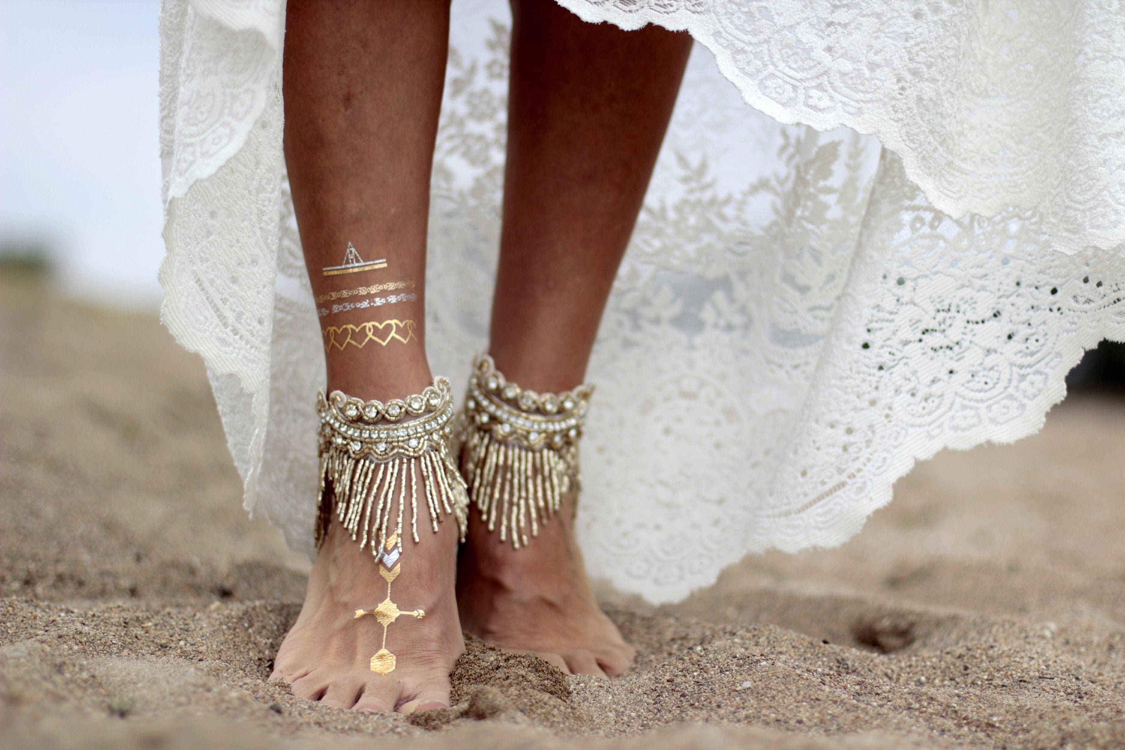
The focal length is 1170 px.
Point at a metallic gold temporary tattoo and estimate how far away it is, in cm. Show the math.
Pixel: (387, 605)
Edge pixels: (383, 674), (394, 534)
Size in the image = √((394 - 383)² + (674 - 534)²) = 140 px
Physical size ≈ 7.3 cm
Distance = focal length × physical size / size in the image = 1170 × 7.3 / 140 = 61.0 cm
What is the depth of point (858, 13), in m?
0.564
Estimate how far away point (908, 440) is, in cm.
69.0
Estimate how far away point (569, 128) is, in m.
0.696
